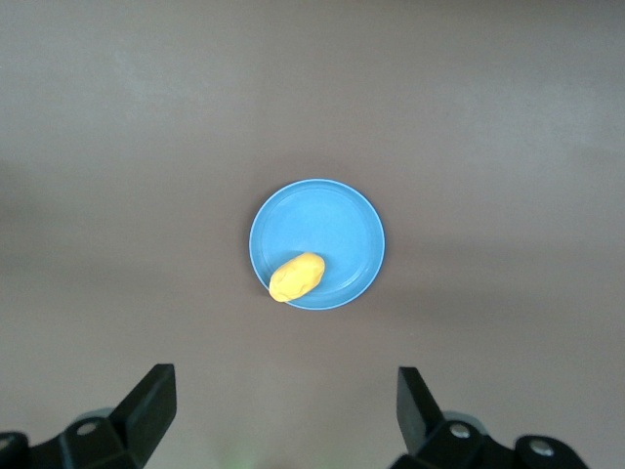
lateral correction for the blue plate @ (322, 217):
0.03 m right
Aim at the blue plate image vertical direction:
Up
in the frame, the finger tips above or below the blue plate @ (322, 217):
Below
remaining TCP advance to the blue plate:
0.41 m
